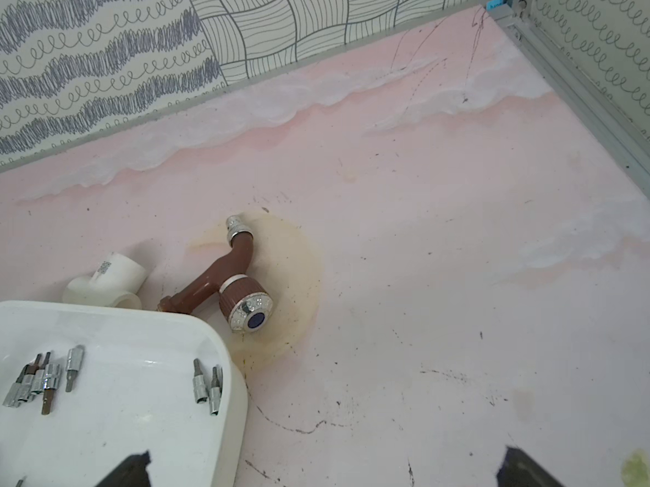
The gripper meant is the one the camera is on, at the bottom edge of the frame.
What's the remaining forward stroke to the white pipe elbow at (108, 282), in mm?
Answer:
213
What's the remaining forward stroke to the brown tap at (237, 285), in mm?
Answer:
191
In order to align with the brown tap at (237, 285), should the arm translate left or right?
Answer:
left
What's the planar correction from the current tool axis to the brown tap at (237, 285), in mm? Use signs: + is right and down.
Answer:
-67, 60
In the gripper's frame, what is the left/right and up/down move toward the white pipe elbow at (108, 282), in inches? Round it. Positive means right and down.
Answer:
-7, 3
